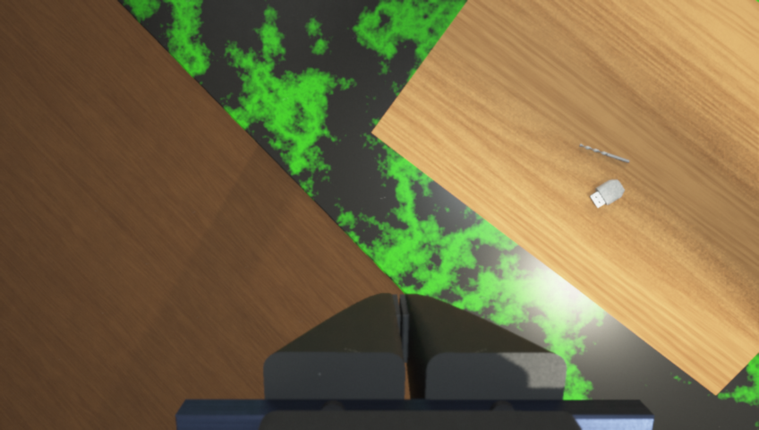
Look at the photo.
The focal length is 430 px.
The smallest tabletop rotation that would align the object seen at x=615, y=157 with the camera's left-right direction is 19°.
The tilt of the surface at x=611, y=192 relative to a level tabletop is 0°.
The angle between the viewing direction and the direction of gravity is 9°.
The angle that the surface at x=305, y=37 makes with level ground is 0°.
